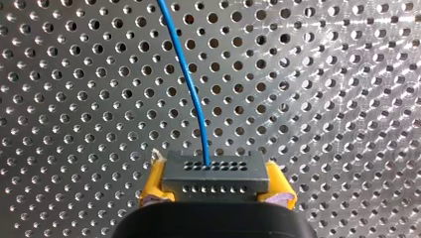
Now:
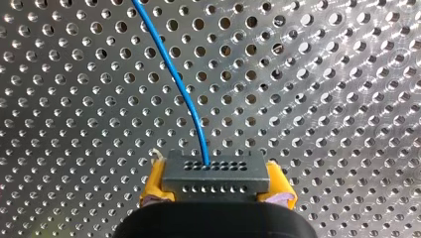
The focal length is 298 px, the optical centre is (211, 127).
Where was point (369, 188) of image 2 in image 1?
[373, 191]
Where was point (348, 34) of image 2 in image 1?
[344, 48]
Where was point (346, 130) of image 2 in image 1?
[348, 135]
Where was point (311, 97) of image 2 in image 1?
[315, 106]
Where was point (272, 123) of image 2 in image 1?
[280, 130]
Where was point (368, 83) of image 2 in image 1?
[365, 91]
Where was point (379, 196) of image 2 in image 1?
[383, 198]
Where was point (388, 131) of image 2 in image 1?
[386, 135]
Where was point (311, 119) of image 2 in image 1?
[317, 125]
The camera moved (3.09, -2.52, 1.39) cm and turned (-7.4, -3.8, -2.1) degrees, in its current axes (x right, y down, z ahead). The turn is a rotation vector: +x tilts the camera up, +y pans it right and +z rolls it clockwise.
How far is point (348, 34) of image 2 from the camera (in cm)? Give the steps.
Match in image 1: (344, 48)
Lens distortion: small
Without the rotation = (344, 48) rotated by (7.4, 3.8, 2.1) degrees = (379, 7)
Shift in x = 379 - 348 = 31 px
Pixels from centre = 379 - 211 = 168 px
Depth = (focal length * move right - pixels from centre * move ahead) / shift = (298 * 3.09 - 168 * 1.39) / 31 = (920.82 - 233.52) / 31 = 687.3 / 31 = 22.2 cm
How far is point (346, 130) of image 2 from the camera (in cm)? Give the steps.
Match in image 1: (348, 135)
Lens distortion: small
Without the rotation = (348, 135) rotated by (7.4, 3.8, 2.1) degrees = (374, 102)
Shift in x = 374 - 346 = 28 px
Pixels from centre = 374 - 211 = 163 px
Depth = (focal length * move right - pixels from centre * move ahead) / shift = (298 * 3.09 - 163 * 1.39) / 28 = (920.82 - 226.57) / 28 = 694.25 / 28 = 24.8 cm
